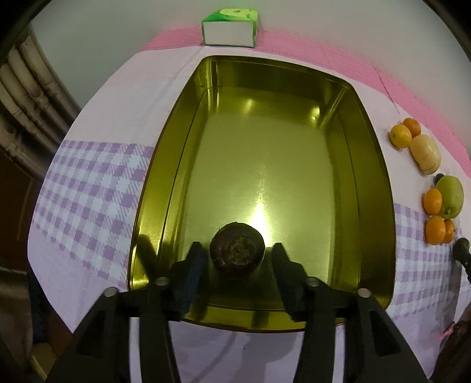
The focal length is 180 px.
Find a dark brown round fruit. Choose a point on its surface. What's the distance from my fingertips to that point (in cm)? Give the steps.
Where the fingertips would meet: pixel (235, 246), depth ~ 13.1 cm
Dark brown round fruit: pixel (238, 246), depth ~ 11.1 cm
Ahead = object depth - fingertip depth = 11.1 - 13.1 = -2.0 cm
Right of the fingertips ~ 0.1 cm
Down from the fingertips ~ -0.5 cm
Straight-line distance = sqrt(ahead**2 + right**2 + down**2) = sqrt((-2.0)**2 + 0.1**2 + (-0.5)**2) = 2.1 cm
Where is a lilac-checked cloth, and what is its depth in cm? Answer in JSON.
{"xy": [103, 185], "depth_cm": 14.9}
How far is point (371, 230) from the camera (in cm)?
12.1
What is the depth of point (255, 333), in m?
0.112
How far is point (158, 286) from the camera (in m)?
0.070
